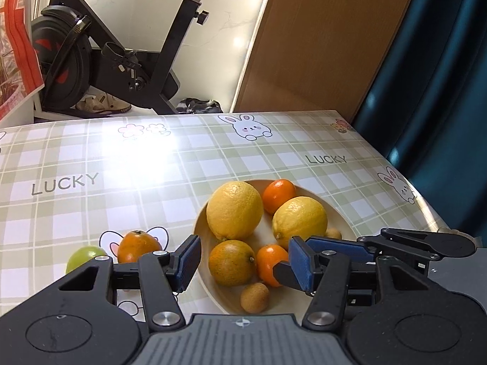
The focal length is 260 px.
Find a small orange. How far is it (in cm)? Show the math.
Position in the image: (269, 254)
Edge pixels: (265, 282), (276, 244)
Apparent span = sqrt((276 - 265)^2 + (282 - 244)^2) = 40 px
True span: about 3.7 cm
Depth = focal length * true span / apparent span = 260 * 3.7 / 40 = 24.1 cm
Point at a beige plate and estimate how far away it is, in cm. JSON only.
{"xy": [284, 299], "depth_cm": 23.8}
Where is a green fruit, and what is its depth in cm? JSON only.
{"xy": [85, 253], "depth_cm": 18.0}
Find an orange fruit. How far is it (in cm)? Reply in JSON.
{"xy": [136, 243], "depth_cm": 20.2}
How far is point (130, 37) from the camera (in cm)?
106.0
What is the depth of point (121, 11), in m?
0.967
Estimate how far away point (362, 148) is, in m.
0.520
